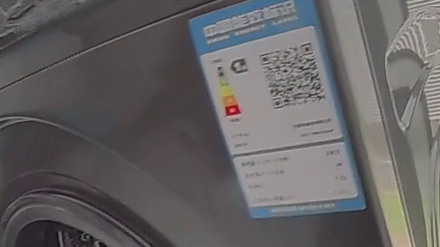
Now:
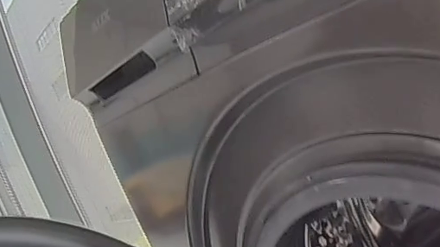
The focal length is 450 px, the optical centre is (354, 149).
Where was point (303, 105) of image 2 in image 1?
[8, 148]
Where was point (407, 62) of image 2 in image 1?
[51, 128]
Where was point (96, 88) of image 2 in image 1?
out of view
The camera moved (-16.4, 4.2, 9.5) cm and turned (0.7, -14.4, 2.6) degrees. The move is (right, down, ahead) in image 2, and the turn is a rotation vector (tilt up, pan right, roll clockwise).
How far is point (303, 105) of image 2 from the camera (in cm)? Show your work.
In image 1: (8, 148)
Lens distortion: too large to triangulate
Depth by eye ~ 28.0 cm
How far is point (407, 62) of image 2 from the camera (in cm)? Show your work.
In image 1: (51, 128)
Lens distortion: too large to triangulate
Depth by eye ~ 23.0 cm
